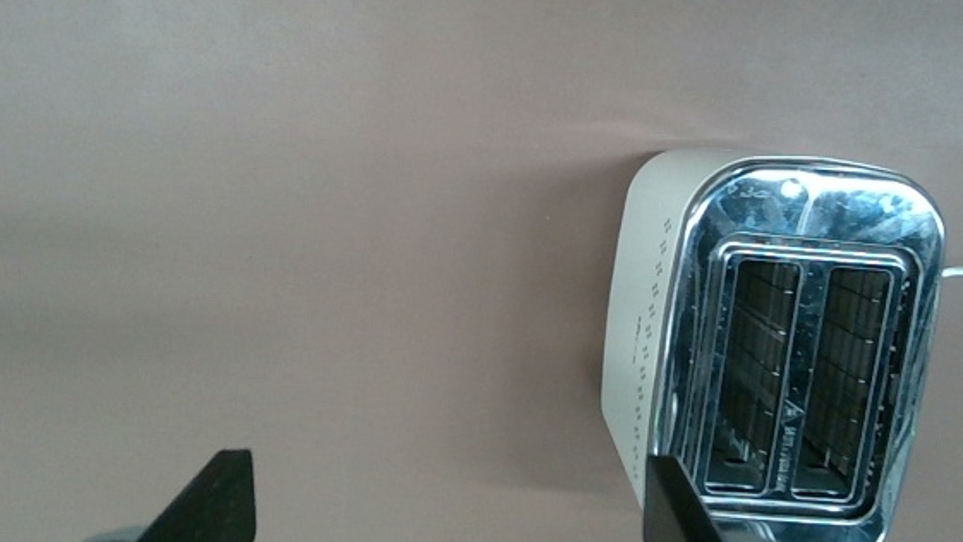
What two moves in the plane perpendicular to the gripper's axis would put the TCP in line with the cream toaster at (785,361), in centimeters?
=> Go 18 cm to the right and 4 cm down.
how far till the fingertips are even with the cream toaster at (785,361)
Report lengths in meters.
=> 0.21 m more.
